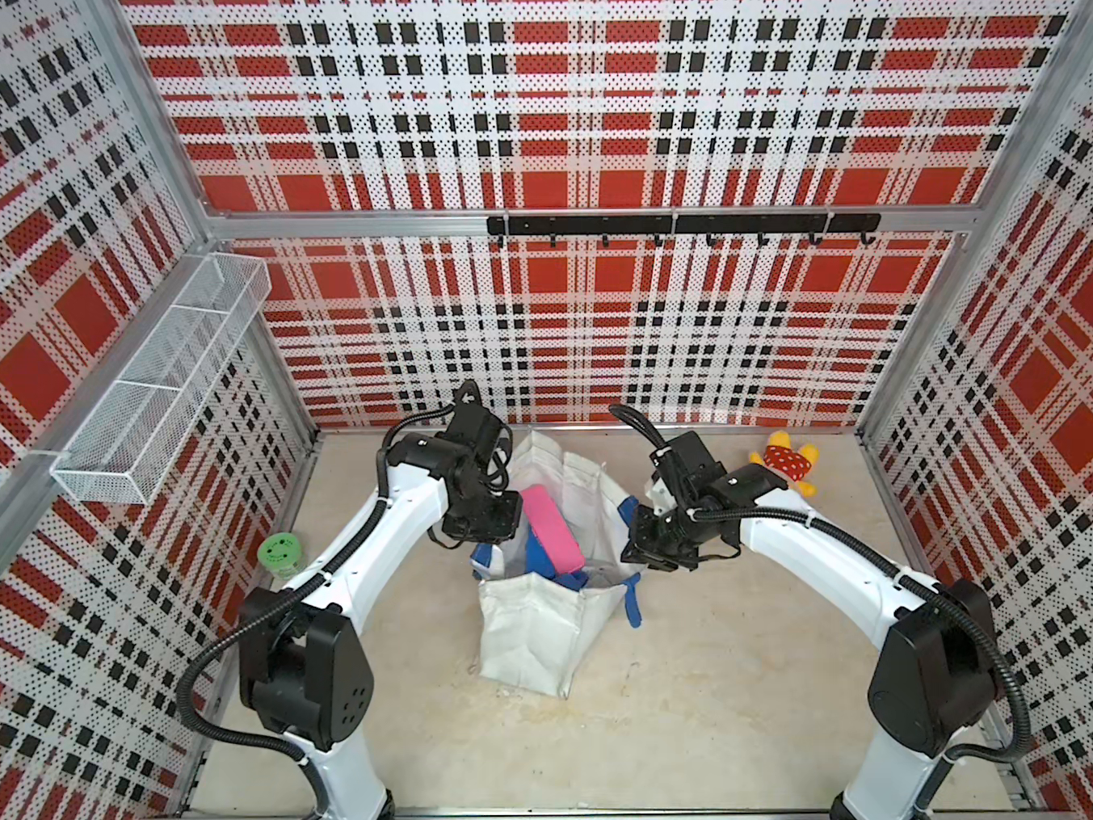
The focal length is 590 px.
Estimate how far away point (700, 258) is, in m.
0.99
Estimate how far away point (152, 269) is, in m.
0.82
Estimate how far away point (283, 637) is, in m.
0.50
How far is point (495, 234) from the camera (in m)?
0.90
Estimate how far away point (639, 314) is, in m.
1.08
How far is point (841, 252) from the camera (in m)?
0.98
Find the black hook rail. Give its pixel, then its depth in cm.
(697, 229), 92.6 cm
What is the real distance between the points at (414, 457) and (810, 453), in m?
0.80
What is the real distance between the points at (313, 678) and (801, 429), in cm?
110.6
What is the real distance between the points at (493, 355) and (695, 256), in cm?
41.1
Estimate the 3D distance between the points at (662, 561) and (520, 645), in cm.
25.5
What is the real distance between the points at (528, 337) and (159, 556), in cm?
69.1
